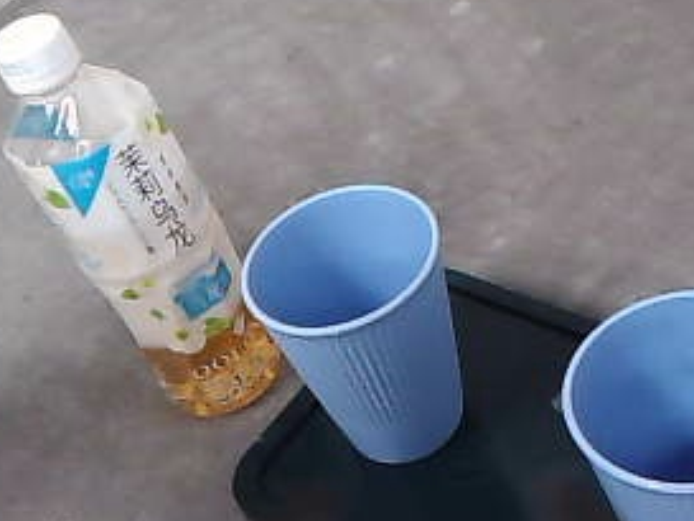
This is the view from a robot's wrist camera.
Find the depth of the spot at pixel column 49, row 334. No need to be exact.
About 66 cm
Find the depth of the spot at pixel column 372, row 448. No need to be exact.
About 51 cm
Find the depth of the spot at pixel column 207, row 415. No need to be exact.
About 57 cm
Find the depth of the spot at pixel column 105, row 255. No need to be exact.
About 50 cm
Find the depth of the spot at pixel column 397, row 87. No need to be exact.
About 72 cm
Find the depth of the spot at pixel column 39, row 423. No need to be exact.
About 61 cm
